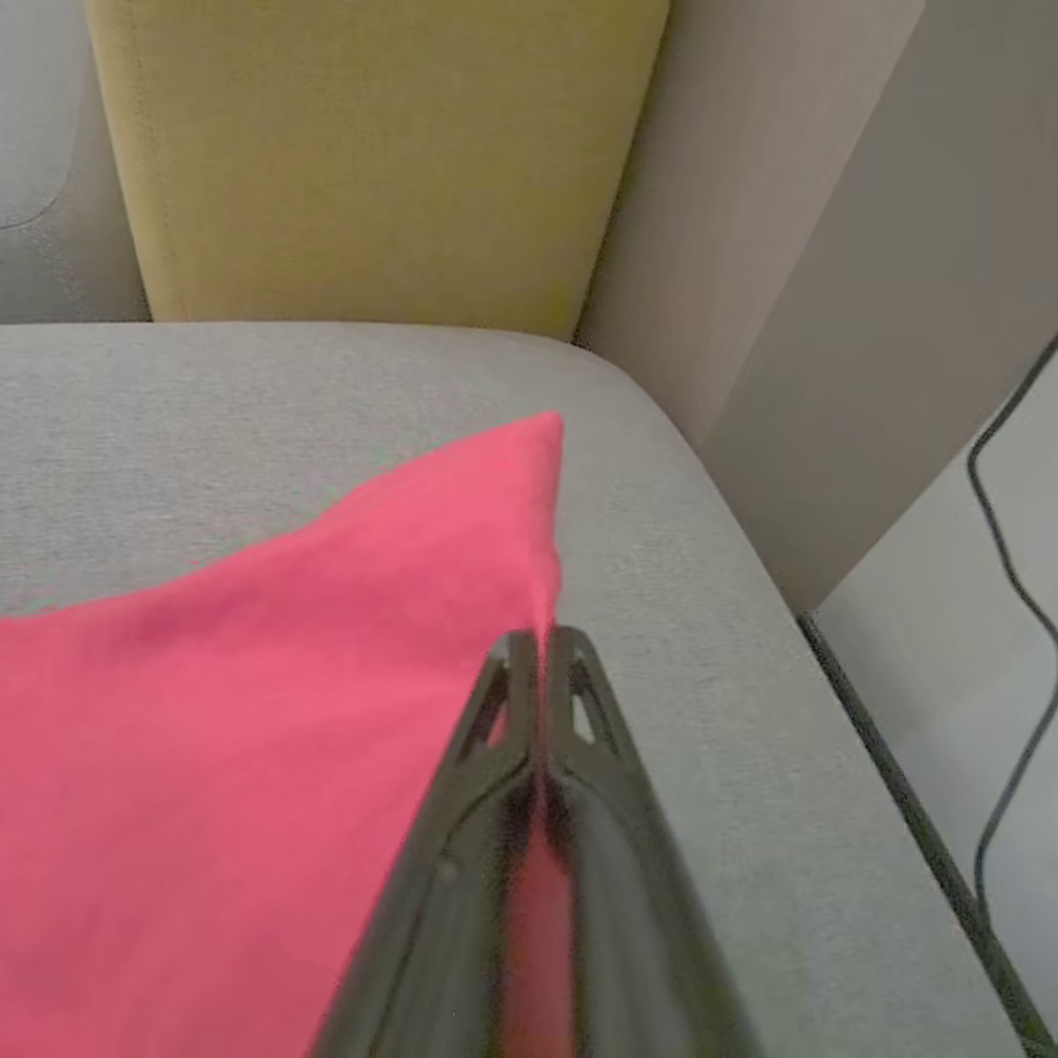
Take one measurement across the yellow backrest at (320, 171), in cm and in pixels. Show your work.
Real size ≈ 31.0 cm
Endpoints: (118, 171), (625, 171)
Size in pixels = 625 - 118 = 507 px
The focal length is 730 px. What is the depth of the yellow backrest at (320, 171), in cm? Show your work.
Depth = focal length * real size / size in pixels = 730 * 31.0 / 507 = 44.6 cm
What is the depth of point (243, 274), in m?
0.464
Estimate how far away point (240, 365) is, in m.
0.389
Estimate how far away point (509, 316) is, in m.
0.552
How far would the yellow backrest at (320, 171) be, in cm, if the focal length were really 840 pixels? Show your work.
Depth = focal length * real size / size in pixels = 840 * 31.0 / 507 = 51.4 cm
